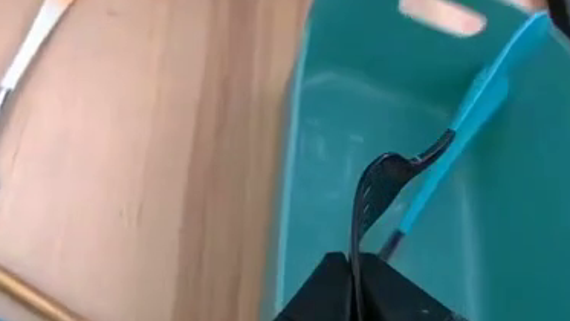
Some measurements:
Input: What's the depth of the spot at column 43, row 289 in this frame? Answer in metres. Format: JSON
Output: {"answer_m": 0.188}
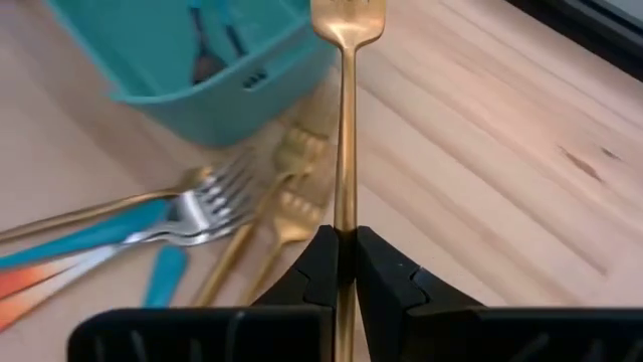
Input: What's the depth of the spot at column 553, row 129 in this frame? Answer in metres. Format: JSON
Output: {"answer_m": 0.220}
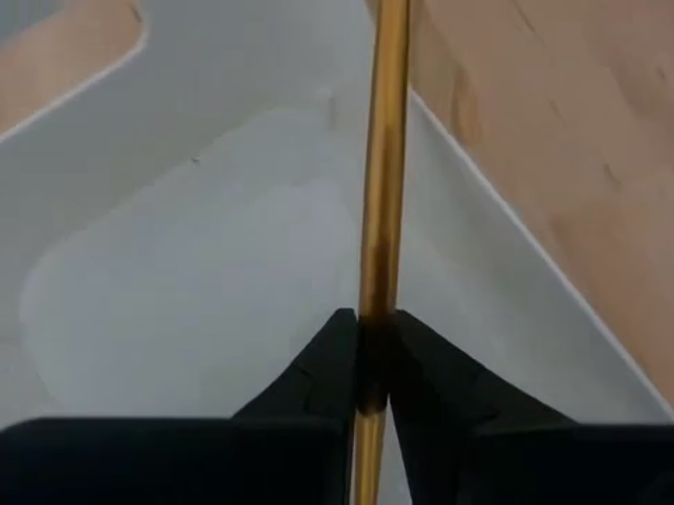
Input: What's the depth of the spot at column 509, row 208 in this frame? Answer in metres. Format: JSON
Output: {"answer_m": 0.152}
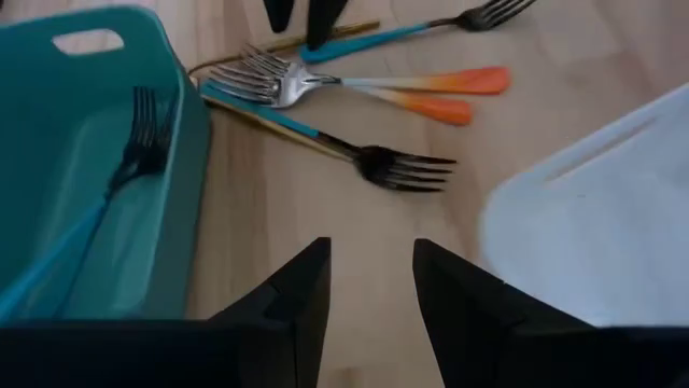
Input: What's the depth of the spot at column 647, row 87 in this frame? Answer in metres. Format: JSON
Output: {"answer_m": 0.213}
